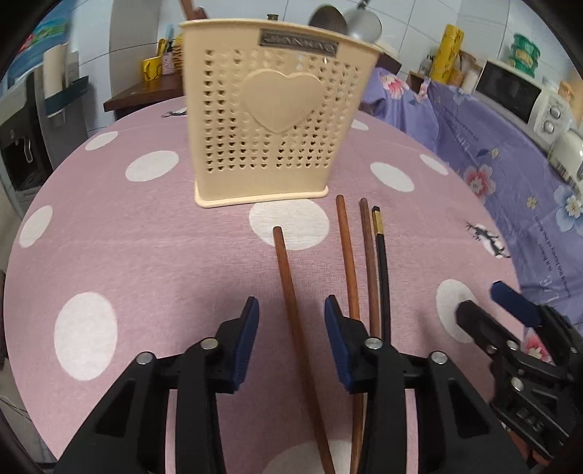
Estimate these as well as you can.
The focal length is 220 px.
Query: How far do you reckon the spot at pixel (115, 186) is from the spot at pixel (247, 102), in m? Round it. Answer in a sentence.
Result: The straight-line distance between the spot at pixel (115, 186) and the spot at pixel (247, 102) is 0.18 metres.
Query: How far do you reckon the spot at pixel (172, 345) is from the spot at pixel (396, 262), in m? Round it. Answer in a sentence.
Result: The straight-line distance between the spot at pixel (172, 345) and the spot at pixel (396, 262) is 0.19 metres.
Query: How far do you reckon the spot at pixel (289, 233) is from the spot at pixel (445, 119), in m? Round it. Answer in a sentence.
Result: The straight-line distance between the spot at pixel (289, 233) and the spot at pixel (445, 119) is 0.93 metres.
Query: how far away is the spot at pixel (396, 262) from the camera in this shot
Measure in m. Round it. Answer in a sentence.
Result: The depth of the spot at pixel (396, 262) is 0.19 metres.
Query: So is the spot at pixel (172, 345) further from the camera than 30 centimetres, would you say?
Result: No
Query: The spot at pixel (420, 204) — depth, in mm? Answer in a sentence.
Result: The estimated depth of the spot at pixel (420, 204) from the camera is 256 millimetres.
